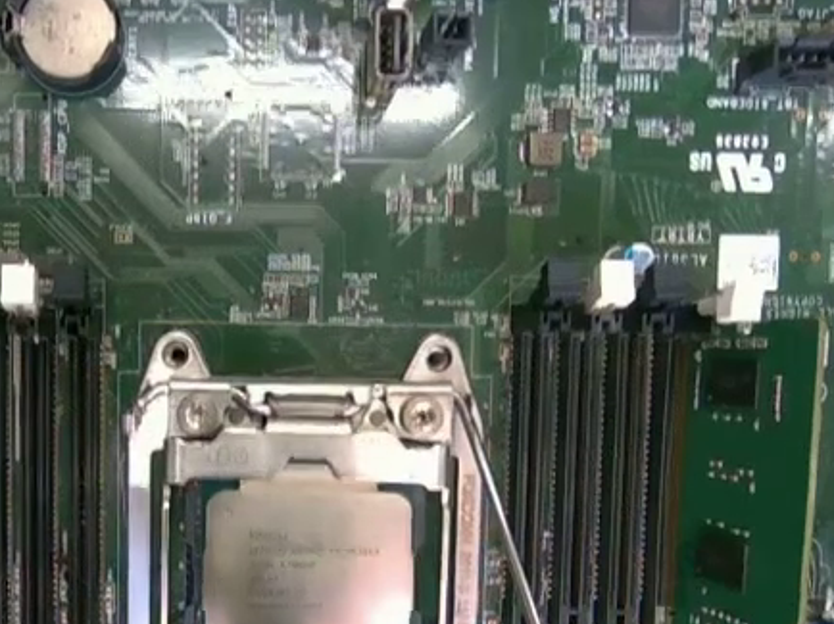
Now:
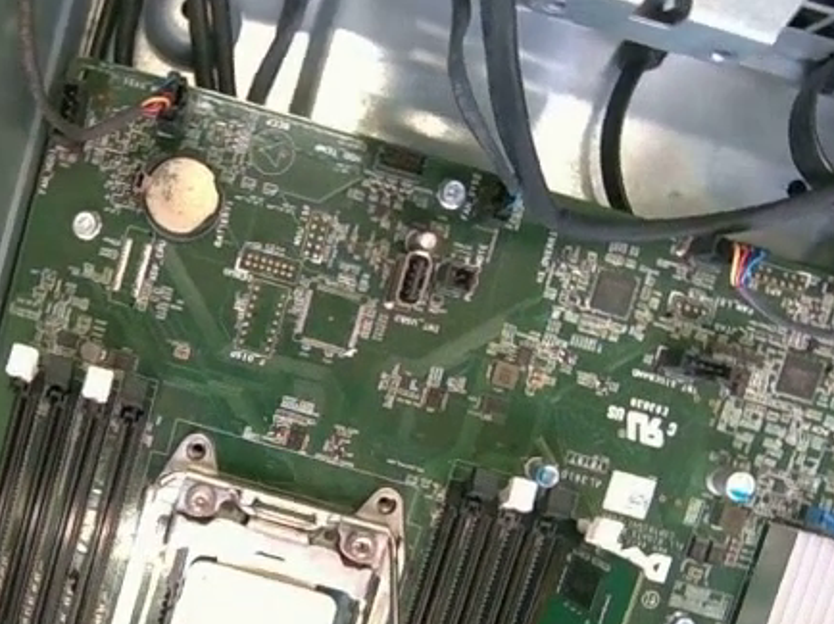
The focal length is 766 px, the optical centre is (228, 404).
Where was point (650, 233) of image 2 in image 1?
out of view
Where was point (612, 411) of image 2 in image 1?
[695, 161]
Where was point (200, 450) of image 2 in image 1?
[181, 354]
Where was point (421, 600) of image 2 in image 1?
[519, 471]
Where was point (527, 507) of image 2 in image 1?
[629, 298]
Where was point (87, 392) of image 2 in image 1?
[8, 302]
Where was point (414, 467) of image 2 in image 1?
[460, 302]
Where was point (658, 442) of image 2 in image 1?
[766, 185]
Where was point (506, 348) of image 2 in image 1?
[535, 117]
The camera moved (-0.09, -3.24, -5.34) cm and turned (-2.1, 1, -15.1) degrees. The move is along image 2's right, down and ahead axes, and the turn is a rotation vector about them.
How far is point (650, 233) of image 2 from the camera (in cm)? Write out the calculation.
In image 1: out of view, so can't triangulate
Depth by eye ~ 20.1 cm
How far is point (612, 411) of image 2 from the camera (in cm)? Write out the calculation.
In image 1: (695, 161)
Lens distortion: small
Without the rotation = (695, 161) rotated by (2.1, -1, 15.1) degrees = (732, 262)
Disparity in y = 262 - 411 = -149 px
Pixels from centre = 262 - 404 = -142 px
Depth = (focal length * move down - pixels from centre * move ahead) / disparity = (766 * (-3.24) - (-142) * (-5.34)) / (-149) = (-2481.84 - 758.28) / (-149) = -3240.12 / (-149) = 21.7 cm
